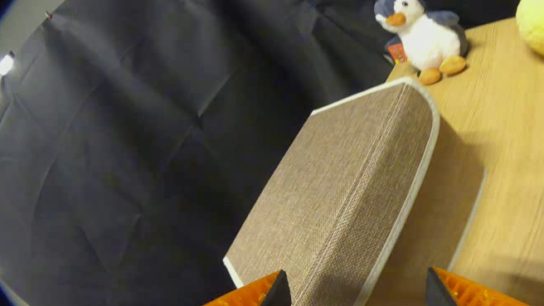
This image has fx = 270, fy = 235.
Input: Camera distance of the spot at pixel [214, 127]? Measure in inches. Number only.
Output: 33.4
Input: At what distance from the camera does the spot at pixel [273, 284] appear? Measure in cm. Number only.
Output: 12.9
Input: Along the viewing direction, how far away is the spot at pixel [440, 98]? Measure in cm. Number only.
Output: 42.3
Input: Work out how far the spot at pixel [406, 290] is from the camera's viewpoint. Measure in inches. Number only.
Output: 7.8
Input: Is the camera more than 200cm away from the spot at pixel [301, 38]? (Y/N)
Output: N
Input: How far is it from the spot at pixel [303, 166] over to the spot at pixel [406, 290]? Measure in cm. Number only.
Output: 17.9
